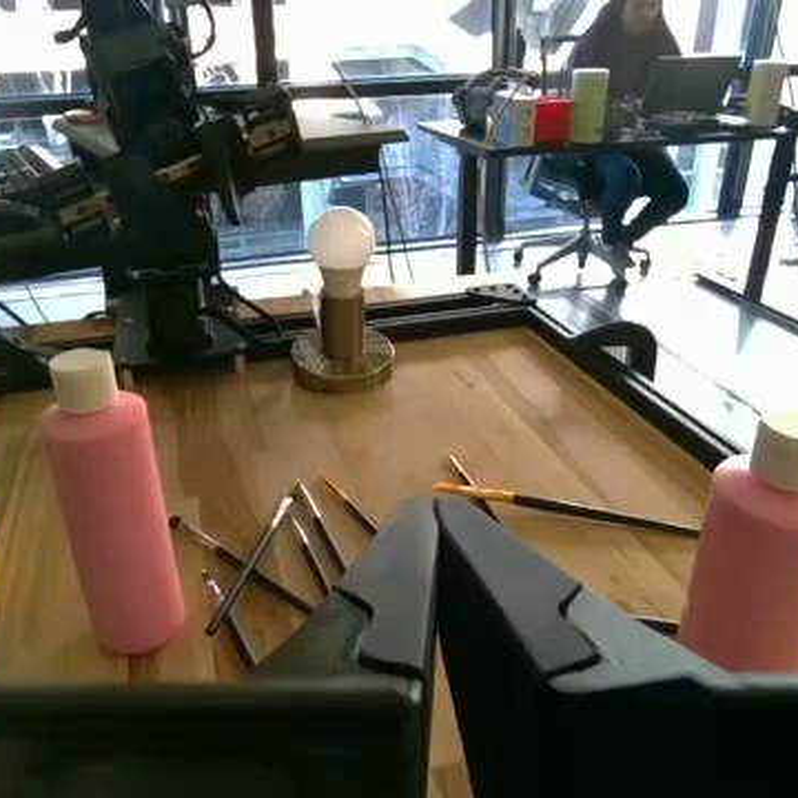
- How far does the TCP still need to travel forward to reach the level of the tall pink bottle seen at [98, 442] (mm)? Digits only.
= 197
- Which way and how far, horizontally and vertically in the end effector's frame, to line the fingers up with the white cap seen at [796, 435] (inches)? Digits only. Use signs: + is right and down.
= [+5.3, +1.7]
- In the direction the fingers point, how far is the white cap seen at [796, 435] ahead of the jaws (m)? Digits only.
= 0.133
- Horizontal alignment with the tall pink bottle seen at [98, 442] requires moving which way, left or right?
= left
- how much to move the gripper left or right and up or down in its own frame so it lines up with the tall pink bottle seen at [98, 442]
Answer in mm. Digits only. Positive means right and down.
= [-135, +75]
